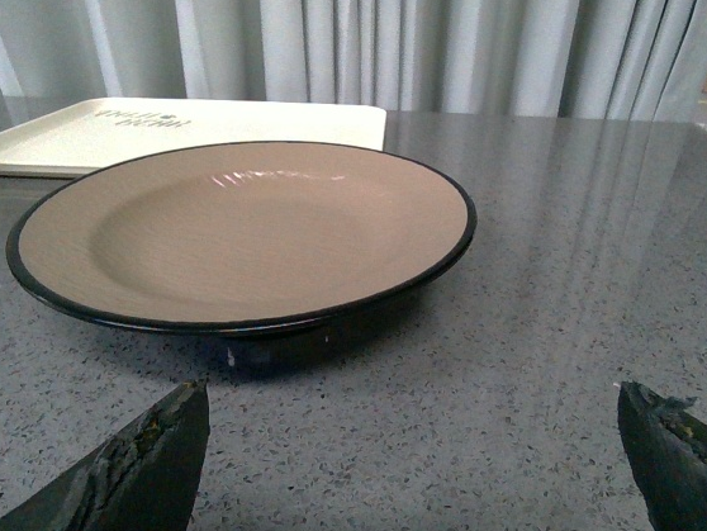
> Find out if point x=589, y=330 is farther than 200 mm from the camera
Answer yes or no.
yes
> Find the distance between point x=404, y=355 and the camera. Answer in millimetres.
227 mm
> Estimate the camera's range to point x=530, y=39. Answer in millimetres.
653 mm
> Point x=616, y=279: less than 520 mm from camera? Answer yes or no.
yes
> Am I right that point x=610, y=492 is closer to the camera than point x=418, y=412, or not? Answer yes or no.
yes
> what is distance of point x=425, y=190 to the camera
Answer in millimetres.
287 mm
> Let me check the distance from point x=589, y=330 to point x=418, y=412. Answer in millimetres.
108 mm
